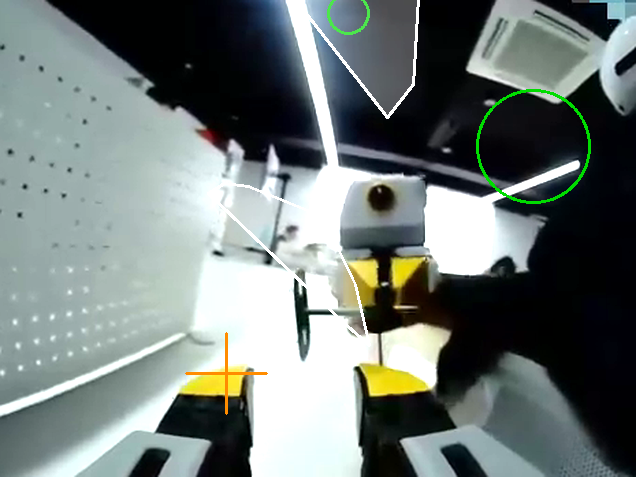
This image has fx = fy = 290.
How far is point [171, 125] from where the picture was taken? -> 0.35 metres.
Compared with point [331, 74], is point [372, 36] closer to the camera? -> Yes.
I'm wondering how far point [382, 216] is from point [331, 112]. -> 3.85 metres.
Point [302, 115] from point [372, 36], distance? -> 1.91 metres.
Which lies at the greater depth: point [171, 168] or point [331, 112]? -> Point [331, 112].
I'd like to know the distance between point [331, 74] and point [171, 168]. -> 3.01 metres.
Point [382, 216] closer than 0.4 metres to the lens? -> Yes.
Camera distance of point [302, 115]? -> 3.86 metres.
